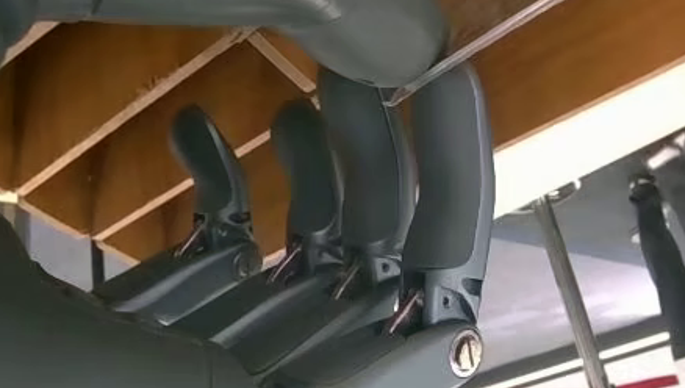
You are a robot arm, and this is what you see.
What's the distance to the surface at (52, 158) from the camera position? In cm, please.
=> 19.5 centimetres
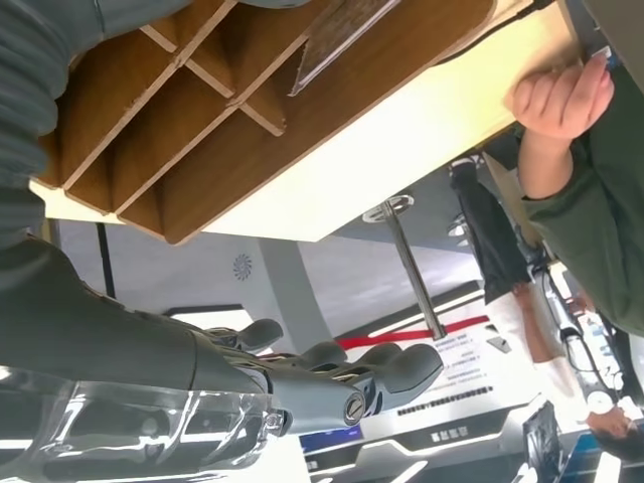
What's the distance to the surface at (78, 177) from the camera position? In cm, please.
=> 20.0 centimetres
